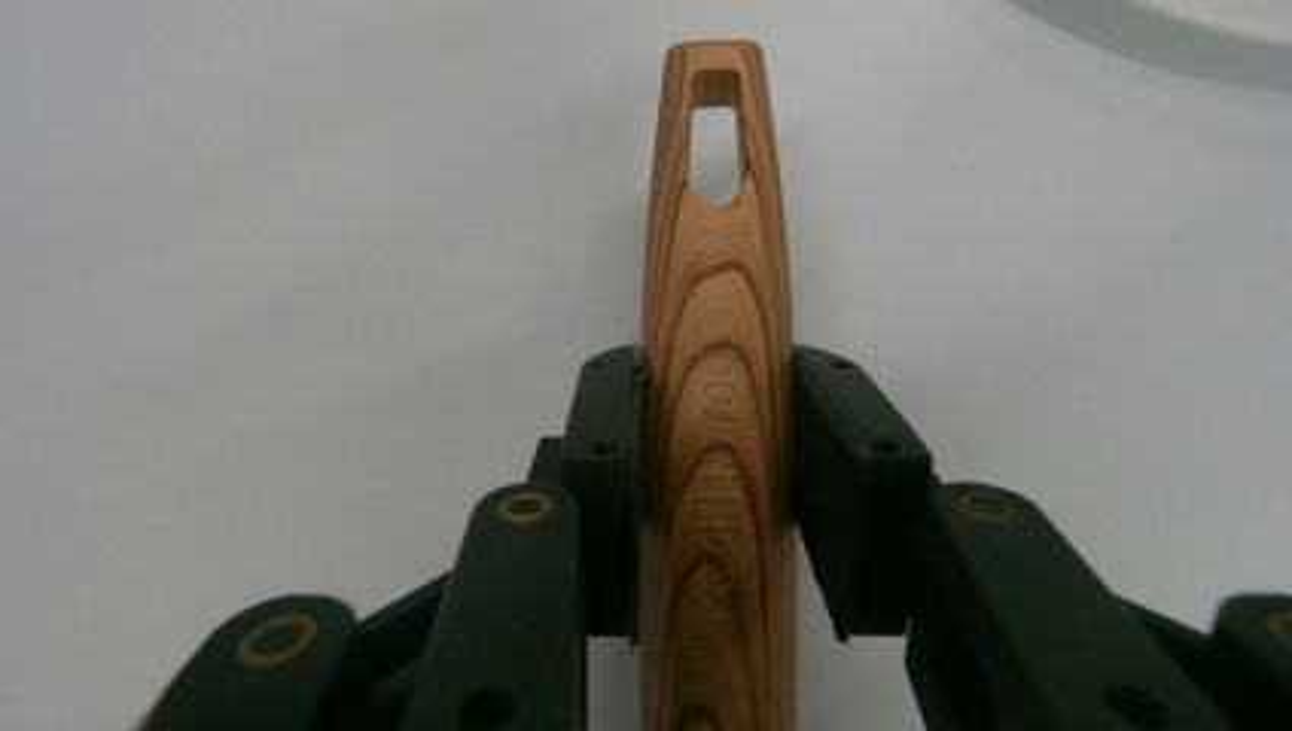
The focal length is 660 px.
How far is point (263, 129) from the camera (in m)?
0.13
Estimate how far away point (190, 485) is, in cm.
11.9
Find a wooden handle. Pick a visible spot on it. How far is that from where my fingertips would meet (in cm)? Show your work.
Where the fingertips would meet: pixel (702, 409), depth: about 11.4 cm
Wooden handle: pixel (717, 351), depth: about 9.1 cm
Ahead = object depth - fingertip depth = 9.1 - 11.4 = -2.3 cm
Right of the fingertips: about 0.0 cm
Down from the fingertips: about -0.9 cm
Distance = sqrt(ahead^2 + right^2 + down^2) = sqrt((-2.3)^2 + 0.0^2 + (-0.9)^2) = 2.5 cm
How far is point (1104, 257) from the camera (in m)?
0.13
